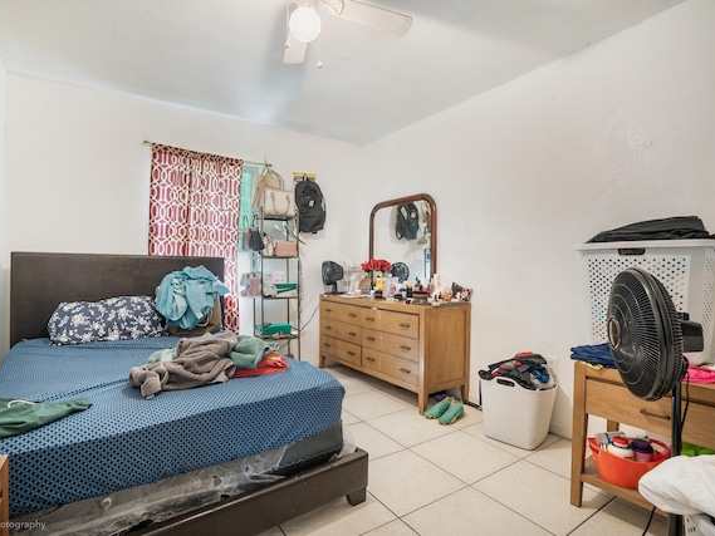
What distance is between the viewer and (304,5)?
1.61 metres

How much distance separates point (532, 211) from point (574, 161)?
400 mm

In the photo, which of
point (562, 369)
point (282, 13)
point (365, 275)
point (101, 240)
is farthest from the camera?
point (365, 275)

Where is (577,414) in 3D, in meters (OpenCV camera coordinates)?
(1.04, 0.69, 1.65)

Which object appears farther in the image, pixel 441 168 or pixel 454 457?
pixel 441 168

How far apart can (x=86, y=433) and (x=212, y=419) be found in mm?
383

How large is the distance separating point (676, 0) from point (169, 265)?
373 cm

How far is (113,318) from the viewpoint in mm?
2481

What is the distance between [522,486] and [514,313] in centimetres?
116

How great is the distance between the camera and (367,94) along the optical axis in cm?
284

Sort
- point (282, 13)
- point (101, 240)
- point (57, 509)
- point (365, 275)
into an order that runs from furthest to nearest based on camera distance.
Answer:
point (365, 275), point (101, 240), point (282, 13), point (57, 509)

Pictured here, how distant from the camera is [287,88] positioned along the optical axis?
276 cm

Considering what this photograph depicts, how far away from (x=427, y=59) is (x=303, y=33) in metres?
1.09

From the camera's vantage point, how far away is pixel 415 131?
3440 millimetres

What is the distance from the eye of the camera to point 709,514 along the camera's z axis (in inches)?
30.6

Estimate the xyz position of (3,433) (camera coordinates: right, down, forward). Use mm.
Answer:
(-1075, 503, 1027)

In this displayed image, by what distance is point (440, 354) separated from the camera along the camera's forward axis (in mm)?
2735

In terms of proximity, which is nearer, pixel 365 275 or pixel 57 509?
pixel 57 509

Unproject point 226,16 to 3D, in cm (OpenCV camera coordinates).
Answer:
(-73, -140, 192)

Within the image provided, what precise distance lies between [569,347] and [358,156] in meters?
2.99

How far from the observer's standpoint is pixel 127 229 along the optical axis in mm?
2930

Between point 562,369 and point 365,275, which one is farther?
point 365,275

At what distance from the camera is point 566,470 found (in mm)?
1955
